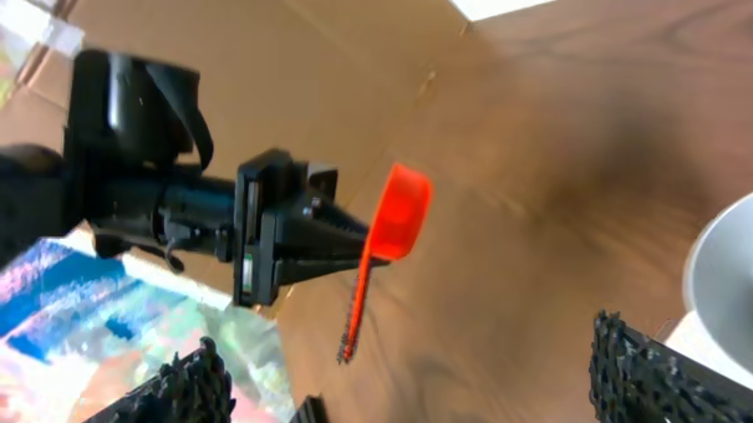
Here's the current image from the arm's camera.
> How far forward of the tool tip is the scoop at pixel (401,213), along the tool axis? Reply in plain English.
Still 15.8 cm.
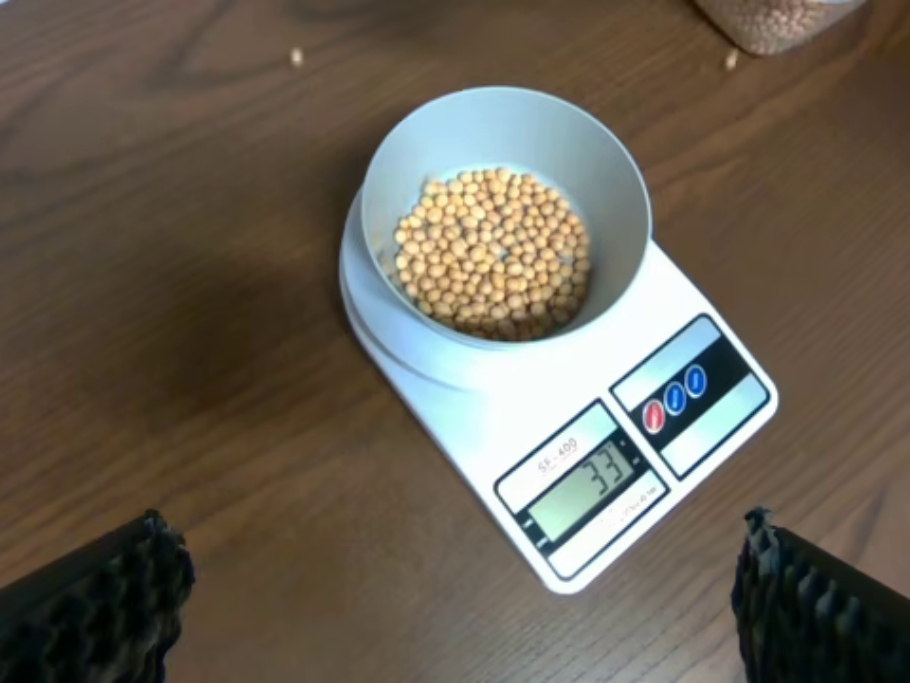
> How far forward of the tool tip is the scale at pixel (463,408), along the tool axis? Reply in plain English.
Still 17.3 cm.
